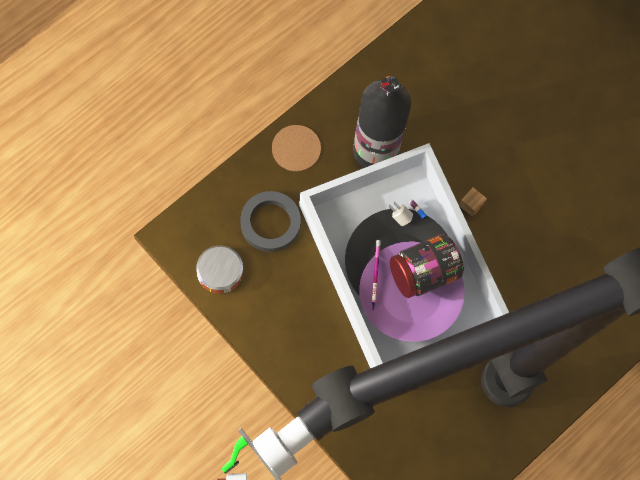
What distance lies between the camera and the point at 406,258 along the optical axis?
236.4 centimetres

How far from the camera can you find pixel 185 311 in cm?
309.9

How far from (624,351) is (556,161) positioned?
38.7 cm

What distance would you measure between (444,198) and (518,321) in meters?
0.540

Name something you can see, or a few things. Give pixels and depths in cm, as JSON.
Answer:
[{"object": "pen", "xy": [375, 273], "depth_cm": 243.9}, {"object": "jar", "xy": [427, 266], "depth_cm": 235.6}]

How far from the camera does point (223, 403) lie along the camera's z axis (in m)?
3.039

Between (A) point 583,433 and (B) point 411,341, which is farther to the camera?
(A) point 583,433

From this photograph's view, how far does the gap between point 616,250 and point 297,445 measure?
0.806 m

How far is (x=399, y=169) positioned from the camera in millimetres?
2519

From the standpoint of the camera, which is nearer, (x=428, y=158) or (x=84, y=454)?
(x=428, y=158)

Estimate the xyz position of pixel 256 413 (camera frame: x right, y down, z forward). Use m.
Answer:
(-0.144, 0.395, 3.035)

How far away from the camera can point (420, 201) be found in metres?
2.527

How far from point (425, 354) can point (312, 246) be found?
0.529 m

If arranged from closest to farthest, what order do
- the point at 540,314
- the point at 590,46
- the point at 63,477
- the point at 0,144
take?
the point at 540,314
the point at 590,46
the point at 63,477
the point at 0,144

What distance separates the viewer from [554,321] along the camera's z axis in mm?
1966

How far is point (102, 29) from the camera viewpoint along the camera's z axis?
3.301 meters

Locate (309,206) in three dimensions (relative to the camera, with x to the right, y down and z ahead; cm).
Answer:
(-1.9, -6.1, 244.0)

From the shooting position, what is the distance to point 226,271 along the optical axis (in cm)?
243.9
